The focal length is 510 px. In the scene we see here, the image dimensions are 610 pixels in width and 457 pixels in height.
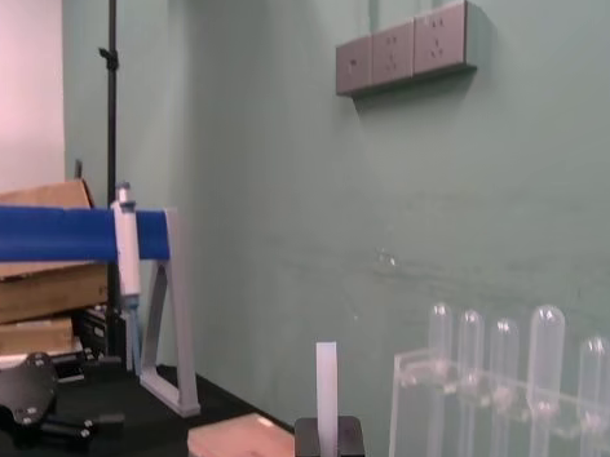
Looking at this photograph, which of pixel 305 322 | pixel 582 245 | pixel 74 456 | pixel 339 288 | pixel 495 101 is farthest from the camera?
pixel 305 322

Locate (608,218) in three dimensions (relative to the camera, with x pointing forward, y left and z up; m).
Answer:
(0.606, -0.358, 0.011)

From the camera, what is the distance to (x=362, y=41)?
861mm

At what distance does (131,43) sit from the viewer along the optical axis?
1729 mm

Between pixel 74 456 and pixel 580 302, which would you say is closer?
pixel 74 456

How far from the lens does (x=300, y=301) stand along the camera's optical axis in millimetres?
1050

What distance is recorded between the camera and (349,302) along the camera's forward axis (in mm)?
940

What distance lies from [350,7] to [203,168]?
1.987ft

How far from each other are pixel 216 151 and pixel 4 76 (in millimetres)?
1578

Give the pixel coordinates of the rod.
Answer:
[327,386]

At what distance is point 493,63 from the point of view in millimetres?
719

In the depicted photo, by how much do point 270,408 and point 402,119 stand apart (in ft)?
2.299

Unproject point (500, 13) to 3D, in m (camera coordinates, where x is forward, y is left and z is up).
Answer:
(0.709, -0.267, 0.293)

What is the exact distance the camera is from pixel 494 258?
28.22 inches

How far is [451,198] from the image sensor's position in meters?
0.771

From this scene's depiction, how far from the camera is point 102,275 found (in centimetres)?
179.3

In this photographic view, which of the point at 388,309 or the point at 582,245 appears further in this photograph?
the point at 388,309

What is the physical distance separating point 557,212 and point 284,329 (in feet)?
2.044
